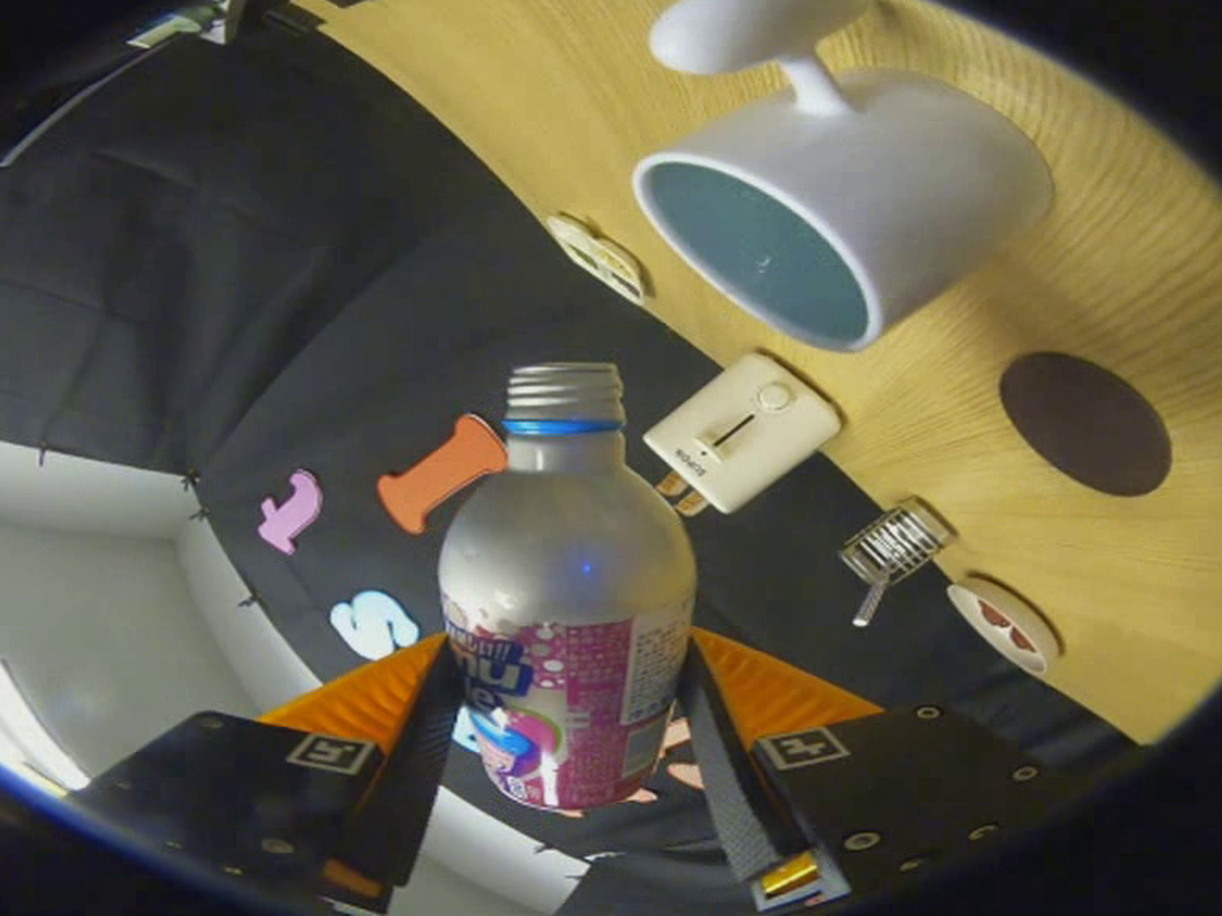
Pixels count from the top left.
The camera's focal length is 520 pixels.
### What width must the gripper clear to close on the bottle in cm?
about 5.8 centimetres

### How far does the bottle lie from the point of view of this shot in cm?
about 10.2 centimetres

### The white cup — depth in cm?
about 7.0 centimetres

